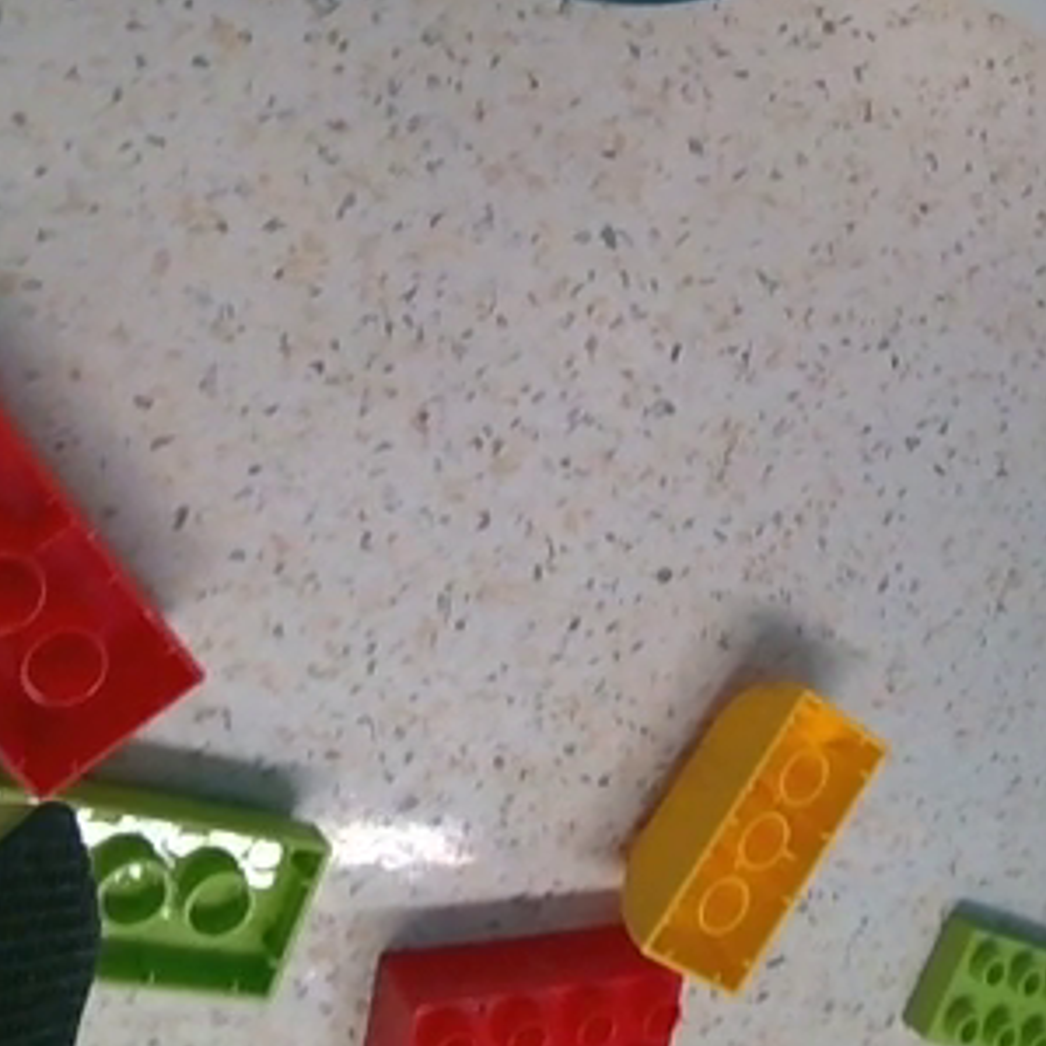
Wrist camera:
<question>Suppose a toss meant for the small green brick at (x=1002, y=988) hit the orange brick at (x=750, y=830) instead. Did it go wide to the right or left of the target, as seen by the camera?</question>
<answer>Left.</answer>
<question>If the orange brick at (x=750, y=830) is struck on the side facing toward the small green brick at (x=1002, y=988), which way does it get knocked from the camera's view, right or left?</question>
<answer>Left.</answer>
